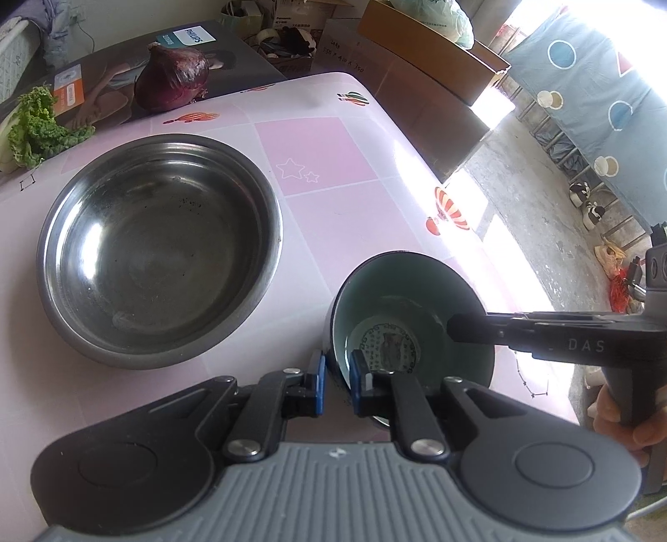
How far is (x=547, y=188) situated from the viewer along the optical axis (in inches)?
57.02

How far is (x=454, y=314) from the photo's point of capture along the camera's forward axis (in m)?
0.196

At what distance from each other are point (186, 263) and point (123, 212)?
0.066m

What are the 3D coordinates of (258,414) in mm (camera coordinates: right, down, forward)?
(-20, 33, 73)

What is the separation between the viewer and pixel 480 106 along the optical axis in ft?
2.174

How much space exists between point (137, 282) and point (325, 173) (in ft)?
0.622

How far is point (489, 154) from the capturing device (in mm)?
1349

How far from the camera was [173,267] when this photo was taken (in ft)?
0.655

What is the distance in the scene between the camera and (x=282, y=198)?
254mm

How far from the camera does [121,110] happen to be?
1.002 feet

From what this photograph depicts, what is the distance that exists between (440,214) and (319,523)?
1.003 feet

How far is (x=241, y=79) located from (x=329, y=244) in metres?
0.344

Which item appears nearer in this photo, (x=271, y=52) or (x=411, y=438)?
(x=411, y=438)

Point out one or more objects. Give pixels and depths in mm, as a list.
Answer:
- table [334, 234]: 255 mm
- ceramic bowl [410, 320]: 200 mm

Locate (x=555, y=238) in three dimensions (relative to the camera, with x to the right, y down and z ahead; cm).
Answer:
(110.1, -22.9, 126.7)

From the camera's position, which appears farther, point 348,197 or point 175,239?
point 348,197

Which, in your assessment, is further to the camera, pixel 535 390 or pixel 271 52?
pixel 271 52

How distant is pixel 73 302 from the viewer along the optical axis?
5.64 inches
